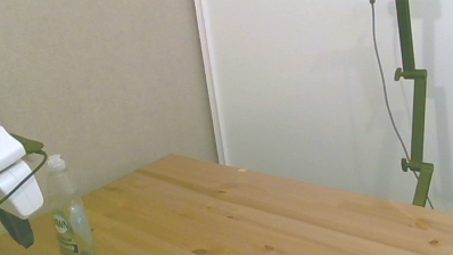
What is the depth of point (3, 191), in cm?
61.2
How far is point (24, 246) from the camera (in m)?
0.730
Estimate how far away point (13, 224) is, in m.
0.705
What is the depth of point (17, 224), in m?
0.707
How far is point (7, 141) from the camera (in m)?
0.636
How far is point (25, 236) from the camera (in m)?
0.726
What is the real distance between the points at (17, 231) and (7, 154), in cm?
16.4
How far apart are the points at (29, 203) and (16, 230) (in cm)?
10.8
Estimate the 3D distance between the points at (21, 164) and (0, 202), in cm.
7.6
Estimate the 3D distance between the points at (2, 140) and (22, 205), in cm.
9.6
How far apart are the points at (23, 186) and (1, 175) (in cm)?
3.2
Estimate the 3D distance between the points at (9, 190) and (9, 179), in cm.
1.5
